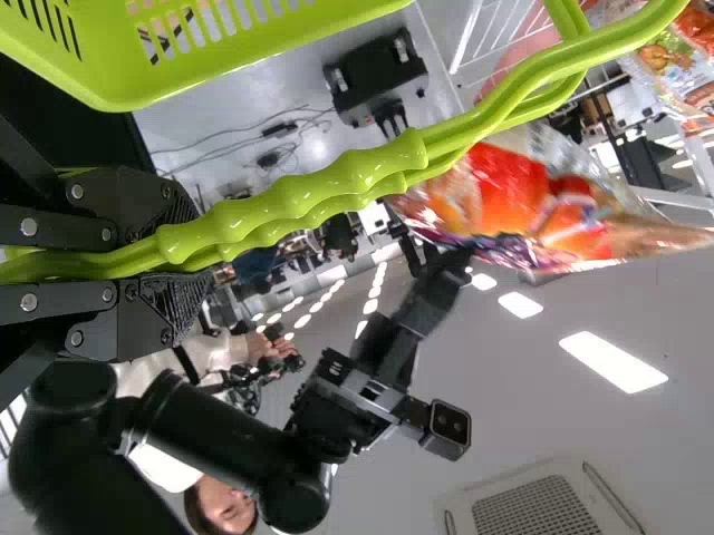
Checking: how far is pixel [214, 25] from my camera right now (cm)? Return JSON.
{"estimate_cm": 29.8}
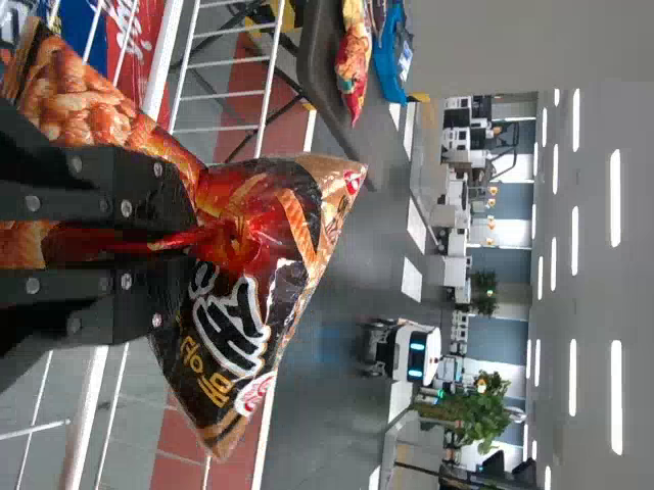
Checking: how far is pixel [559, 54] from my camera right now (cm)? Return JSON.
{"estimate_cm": 177.1}
